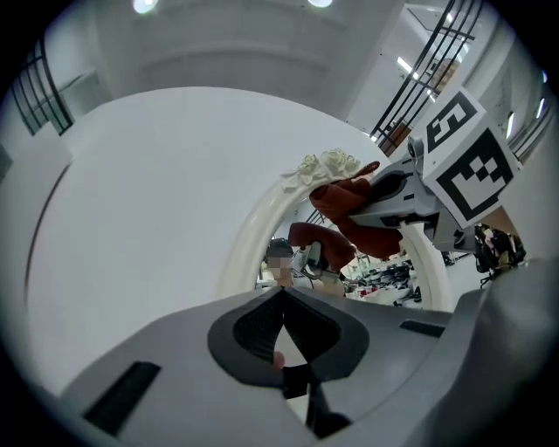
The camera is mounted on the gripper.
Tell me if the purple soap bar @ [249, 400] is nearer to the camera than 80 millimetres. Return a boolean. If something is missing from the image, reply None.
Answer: None
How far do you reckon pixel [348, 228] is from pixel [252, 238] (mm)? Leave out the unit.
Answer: 131
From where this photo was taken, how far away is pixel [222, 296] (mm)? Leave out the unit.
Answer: 128
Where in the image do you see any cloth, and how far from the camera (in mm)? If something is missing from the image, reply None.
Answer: [349, 205], 151 millimetres
